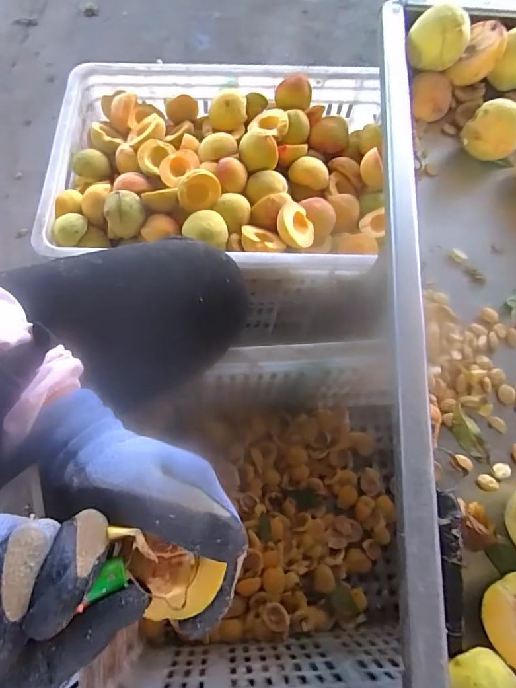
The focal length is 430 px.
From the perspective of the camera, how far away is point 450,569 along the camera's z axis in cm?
30.3

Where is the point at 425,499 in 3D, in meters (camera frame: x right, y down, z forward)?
(0.105, 0.100, 0.290)

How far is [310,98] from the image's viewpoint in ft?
2.305

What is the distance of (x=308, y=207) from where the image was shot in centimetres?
64.1

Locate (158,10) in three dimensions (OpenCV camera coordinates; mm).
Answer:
(-288, -936, 1184)

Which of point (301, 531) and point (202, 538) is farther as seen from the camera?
point (301, 531)

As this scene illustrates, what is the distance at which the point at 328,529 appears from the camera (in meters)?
0.690

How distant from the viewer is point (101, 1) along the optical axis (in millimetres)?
1189

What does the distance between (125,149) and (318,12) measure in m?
0.857

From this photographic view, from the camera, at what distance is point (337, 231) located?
0.679 m

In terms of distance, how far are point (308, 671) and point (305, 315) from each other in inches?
19.59

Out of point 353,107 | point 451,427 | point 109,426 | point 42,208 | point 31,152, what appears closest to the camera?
point 109,426

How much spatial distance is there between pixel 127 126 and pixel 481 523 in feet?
2.270

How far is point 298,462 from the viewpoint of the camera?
2.337 ft

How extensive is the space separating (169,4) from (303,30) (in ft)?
1.256

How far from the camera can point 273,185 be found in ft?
2.075

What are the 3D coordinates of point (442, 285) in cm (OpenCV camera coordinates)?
(16.5, -5.3, 41.7)

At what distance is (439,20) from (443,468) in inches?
16.55

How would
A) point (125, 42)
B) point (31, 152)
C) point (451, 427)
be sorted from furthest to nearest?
point (125, 42), point (31, 152), point (451, 427)

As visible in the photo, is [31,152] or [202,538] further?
[31,152]

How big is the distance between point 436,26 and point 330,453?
58.1 centimetres

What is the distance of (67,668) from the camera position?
0.189 meters

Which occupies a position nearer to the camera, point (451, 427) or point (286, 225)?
point (451, 427)
